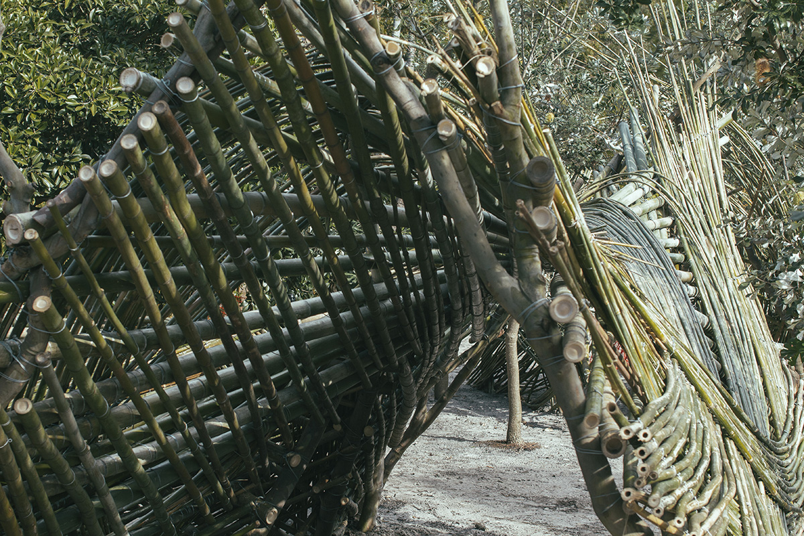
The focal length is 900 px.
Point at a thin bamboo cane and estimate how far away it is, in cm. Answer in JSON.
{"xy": [169, 294], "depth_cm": 485.1}
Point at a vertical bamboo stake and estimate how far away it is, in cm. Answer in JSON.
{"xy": [153, 315], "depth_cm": 479.6}
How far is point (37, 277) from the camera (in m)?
4.52
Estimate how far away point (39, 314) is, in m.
4.44
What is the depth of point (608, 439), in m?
4.70
